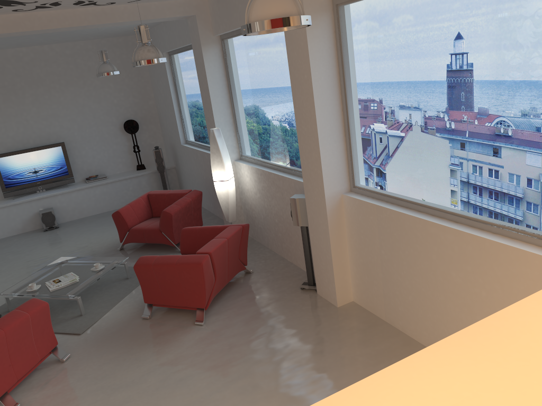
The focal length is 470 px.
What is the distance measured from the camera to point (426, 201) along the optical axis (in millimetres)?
3816

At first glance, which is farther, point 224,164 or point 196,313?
point 224,164

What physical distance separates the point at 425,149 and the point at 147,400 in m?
3.07

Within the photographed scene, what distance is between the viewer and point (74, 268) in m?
6.27

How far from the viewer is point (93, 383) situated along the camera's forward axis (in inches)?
168

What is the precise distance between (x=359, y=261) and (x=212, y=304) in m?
1.80

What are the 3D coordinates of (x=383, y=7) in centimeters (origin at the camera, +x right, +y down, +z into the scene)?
(88, -154, 369)

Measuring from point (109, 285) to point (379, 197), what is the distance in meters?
3.90

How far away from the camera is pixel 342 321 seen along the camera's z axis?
4.67 metres

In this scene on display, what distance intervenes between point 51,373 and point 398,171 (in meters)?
3.77

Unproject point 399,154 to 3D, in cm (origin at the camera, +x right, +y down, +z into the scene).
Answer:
(109, -41, 395)

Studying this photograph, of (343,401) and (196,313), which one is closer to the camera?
(343,401)

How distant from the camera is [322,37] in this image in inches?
166

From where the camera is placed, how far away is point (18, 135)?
31.2 ft

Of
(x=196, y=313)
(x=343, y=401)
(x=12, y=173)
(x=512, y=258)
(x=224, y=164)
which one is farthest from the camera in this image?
(x=12, y=173)

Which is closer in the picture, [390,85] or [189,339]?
[390,85]

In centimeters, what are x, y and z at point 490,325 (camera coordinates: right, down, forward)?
(63, 36, 136)

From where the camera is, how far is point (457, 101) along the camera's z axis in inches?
130

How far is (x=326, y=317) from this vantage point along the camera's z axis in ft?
15.7

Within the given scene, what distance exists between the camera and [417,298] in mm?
4029

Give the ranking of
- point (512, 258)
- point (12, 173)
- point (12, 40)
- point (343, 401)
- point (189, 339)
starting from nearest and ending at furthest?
point (343, 401) < point (512, 258) < point (189, 339) < point (12, 40) < point (12, 173)

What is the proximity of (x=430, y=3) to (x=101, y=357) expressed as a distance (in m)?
4.28

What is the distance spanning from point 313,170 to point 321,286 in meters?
1.35
